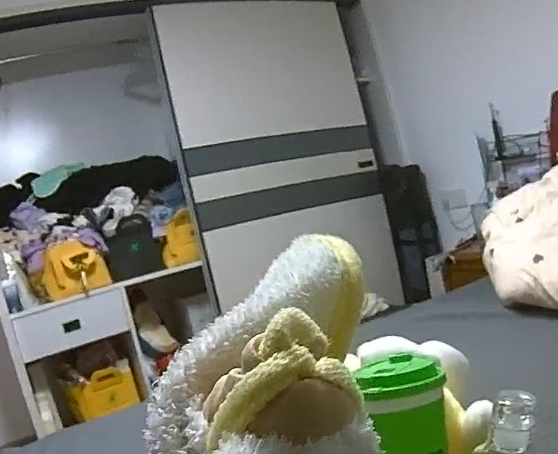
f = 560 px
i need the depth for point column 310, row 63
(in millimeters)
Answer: Point column 310, row 63 sits about 2912 mm away.
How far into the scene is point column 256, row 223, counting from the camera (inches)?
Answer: I'd say 104.4 in.
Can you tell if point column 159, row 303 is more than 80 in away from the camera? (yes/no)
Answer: yes
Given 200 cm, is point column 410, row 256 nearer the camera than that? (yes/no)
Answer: no
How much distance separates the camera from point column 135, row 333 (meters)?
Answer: I'd estimate 2.470 m.
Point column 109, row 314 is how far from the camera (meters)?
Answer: It's roughly 2.363 m from the lens.
